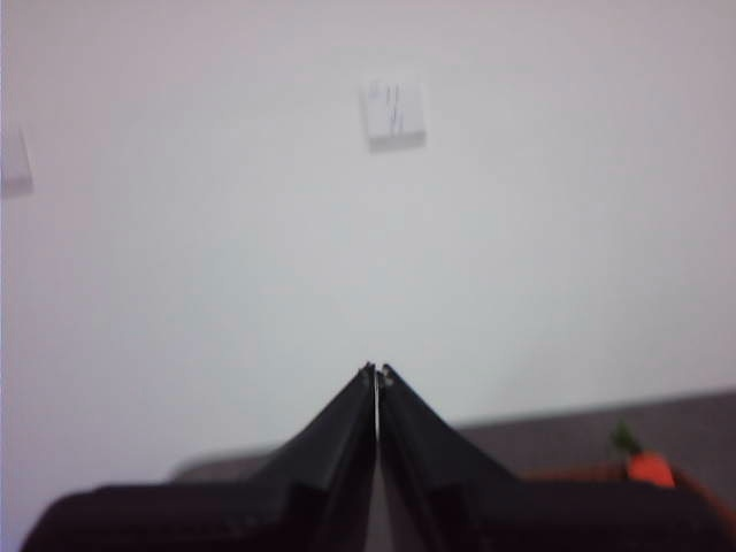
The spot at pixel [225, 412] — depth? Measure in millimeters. roughly 818 millimeters
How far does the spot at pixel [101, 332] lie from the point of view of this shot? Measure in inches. roughly 31.2 inches
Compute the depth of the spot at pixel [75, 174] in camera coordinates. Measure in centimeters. roughly 77.0 centimeters
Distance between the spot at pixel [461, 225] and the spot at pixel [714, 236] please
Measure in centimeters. roughly 40.1 centimeters
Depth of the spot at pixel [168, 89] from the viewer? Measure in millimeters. roughly 765 millimeters
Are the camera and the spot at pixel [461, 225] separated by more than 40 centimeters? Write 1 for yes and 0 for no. 1
